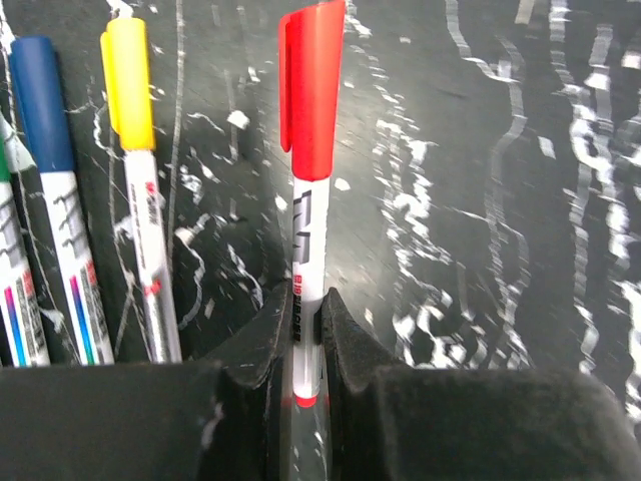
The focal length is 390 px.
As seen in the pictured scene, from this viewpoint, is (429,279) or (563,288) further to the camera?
(563,288)

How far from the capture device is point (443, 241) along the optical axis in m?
0.180

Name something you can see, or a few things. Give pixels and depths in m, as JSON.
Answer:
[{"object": "red-capped white pen", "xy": [308, 201], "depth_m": 0.108}, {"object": "yellow-capped pen", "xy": [143, 201], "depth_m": 0.138}]

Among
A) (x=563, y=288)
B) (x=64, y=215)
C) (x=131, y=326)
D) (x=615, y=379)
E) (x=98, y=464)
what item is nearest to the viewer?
(x=98, y=464)

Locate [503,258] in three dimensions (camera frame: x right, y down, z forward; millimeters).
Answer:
(92, 7, 190)

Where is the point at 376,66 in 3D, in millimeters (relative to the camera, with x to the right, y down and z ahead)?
(25, -71, 158)

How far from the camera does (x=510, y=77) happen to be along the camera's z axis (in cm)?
17.3

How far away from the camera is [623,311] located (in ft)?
0.709

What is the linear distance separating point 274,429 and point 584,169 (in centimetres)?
19.5

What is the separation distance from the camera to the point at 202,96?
145 millimetres

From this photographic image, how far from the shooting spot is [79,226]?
5.39 inches

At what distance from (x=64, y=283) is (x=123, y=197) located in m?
0.036

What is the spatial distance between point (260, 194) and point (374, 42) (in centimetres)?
7.6

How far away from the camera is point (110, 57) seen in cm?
12.9

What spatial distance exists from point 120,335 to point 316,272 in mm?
86

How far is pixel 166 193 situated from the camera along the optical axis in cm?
14.9

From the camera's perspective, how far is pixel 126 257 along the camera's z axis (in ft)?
0.491

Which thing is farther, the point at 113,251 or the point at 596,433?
the point at 113,251
